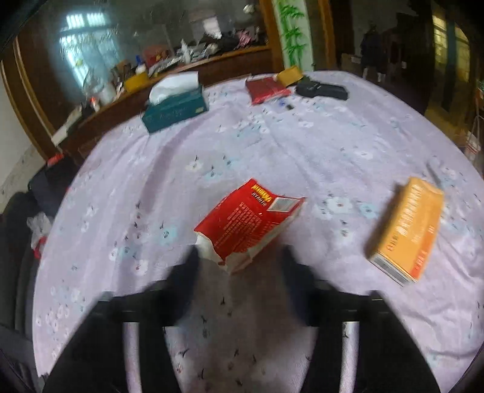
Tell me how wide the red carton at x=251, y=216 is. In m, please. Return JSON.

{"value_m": 0.056}

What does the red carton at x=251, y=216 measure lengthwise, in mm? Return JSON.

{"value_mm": 86}

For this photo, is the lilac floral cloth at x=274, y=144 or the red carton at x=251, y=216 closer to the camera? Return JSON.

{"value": "red carton"}

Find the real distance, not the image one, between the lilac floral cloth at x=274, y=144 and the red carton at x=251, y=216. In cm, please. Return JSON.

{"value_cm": 12.6}

